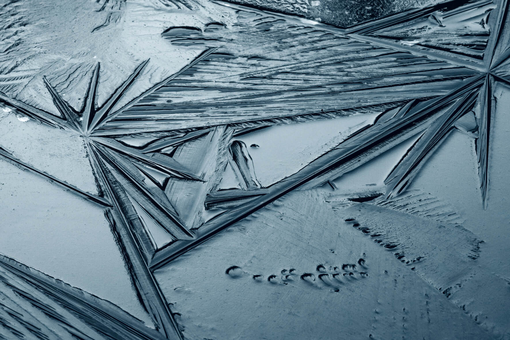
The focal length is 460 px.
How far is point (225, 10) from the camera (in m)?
0.316
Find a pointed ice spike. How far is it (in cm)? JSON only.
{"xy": [326, 165], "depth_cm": 23.9}
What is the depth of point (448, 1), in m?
0.317
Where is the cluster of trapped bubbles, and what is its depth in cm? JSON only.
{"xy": [310, 278], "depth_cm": 20.6}
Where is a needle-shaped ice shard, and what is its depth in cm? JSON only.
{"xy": [426, 145], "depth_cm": 24.6}
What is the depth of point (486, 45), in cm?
29.1
